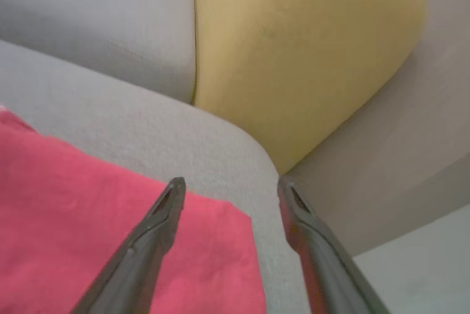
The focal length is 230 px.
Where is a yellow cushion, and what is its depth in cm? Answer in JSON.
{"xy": [292, 63], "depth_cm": 38.6}
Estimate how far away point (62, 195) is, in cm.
11.9
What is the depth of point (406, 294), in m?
0.530
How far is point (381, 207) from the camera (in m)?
0.448
